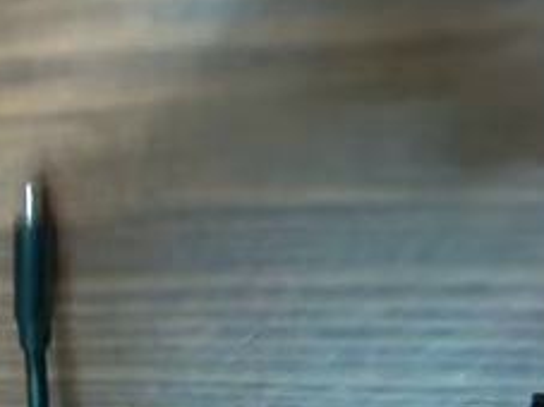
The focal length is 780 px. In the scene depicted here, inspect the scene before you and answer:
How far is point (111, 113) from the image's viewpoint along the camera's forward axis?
0.151 meters

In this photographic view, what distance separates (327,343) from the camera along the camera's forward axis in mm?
160

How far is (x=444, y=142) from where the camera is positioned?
5.73 inches

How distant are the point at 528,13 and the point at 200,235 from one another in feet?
0.234

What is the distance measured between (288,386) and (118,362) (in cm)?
3.7

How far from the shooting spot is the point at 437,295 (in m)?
0.154

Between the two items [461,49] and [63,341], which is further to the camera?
[63,341]

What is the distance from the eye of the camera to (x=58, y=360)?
169 millimetres

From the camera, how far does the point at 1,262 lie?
164 millimetres

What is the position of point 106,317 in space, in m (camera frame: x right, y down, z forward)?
(-0.036, 0.025, 0.165)

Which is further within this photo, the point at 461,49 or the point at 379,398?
the point at 379,398

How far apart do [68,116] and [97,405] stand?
0.066 m

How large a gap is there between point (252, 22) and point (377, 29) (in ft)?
0.072

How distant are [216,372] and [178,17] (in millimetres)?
73

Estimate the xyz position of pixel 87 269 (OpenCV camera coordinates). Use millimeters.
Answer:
(-39, 14, 162)

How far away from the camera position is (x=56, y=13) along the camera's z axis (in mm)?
147

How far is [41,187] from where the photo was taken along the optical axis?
6.20 inches

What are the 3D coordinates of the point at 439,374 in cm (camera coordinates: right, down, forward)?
(3.2, 3.3, 15.9)

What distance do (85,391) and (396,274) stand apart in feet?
0.239

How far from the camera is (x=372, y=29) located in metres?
0.141
